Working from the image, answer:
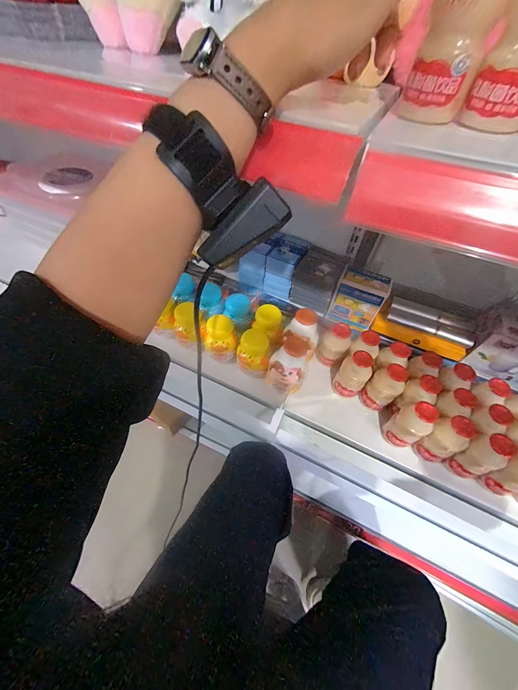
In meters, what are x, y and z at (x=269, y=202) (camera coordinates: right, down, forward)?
(0.007, -0.097, 0.188)

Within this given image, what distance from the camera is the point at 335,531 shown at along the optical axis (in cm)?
93.6

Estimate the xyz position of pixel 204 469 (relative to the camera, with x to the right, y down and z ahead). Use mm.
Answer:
(-202, 458, 1018)

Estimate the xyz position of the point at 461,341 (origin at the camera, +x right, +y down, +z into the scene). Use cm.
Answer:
(36.4, -0.7, 49.6)

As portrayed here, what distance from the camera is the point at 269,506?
1.953 ft

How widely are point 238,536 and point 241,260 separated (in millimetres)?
564

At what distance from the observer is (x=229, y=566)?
1.734ft

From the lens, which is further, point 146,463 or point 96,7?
point 146,463

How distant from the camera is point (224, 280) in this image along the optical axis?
59.0cm

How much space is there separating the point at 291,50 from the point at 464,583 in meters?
0.995

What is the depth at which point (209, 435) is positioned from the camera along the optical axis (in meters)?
1.029

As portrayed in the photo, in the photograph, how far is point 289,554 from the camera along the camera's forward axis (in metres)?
0.930

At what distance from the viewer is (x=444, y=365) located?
41.7cm

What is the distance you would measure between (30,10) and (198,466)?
1.121 meters

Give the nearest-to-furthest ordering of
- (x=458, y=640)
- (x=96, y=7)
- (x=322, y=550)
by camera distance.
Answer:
1. (x=96, y=7)
2. (x=458, y=640)
3. (x=322, y=550)

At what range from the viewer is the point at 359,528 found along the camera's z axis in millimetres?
904

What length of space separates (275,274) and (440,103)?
1.277 feet

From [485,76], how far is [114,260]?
0.286 m

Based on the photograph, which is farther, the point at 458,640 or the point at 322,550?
the point at 322,550

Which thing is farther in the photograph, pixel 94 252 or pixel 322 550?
pixel 322 550

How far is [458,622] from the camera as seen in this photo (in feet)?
2.091

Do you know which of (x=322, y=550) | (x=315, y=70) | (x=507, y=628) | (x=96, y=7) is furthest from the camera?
(x=322, y=550)

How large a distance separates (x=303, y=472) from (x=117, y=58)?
1.156 meters
